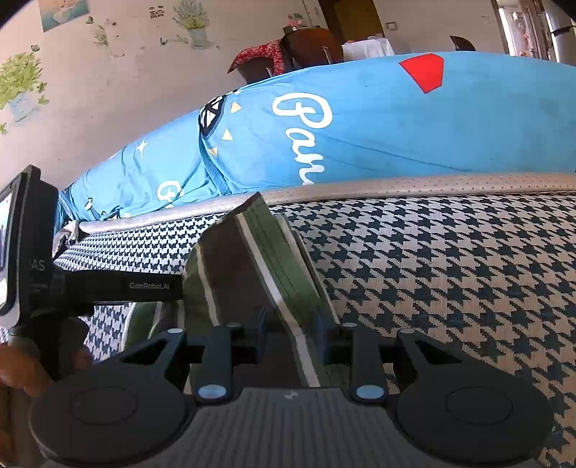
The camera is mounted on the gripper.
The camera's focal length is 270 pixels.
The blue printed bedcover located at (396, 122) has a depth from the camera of 11.3 inches.
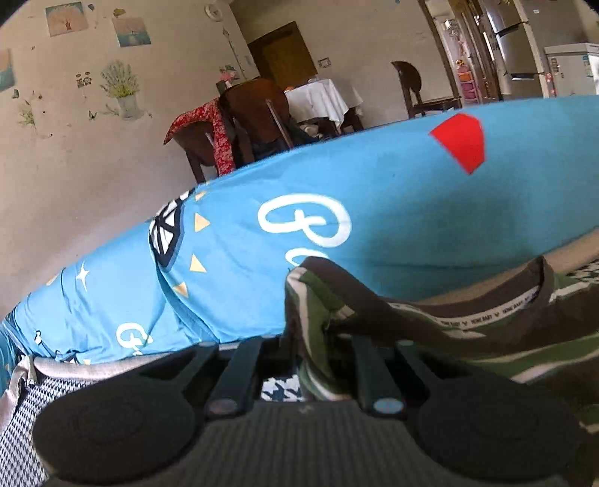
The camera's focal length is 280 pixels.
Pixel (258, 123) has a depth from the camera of 47.7 inches.
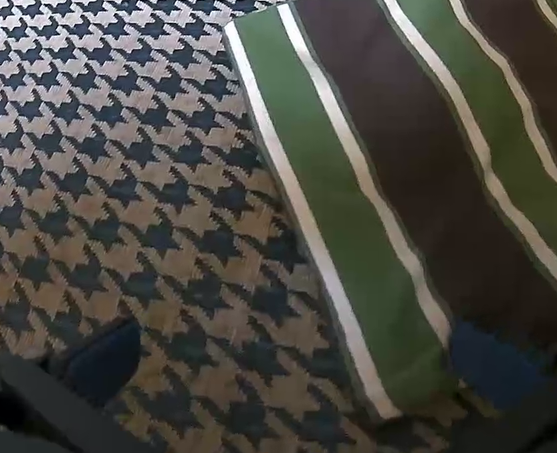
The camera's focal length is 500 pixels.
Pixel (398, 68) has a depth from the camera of 8.0 inches.
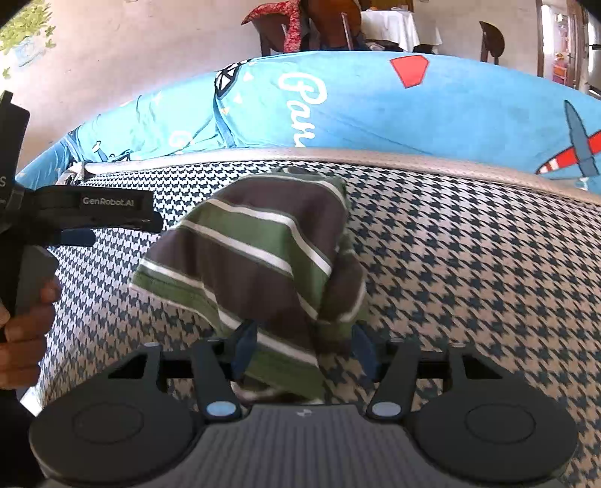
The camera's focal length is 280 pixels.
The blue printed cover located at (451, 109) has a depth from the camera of 13.1 inches.
